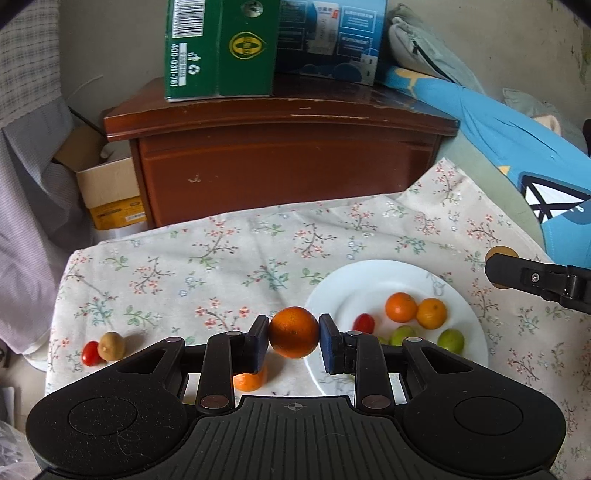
Of the spot at x=207, y=386 and the spot at x=85, y=271, the one nearer the lens is the spot at x=207, y=386.
The camera depth at the spot at x=145, y=132 is 0.237 m.
Measured from the camera, the spot at x=439, y=233 sits behind the spot at x=81, y=290 by 0.143 m.
The spot at x=210, y=276 lies at roughly 0.296 m from the camera.
The distance separating the spot at x=207, y=386 and the spot at x=85, y=271 is roughly 0.314 m.
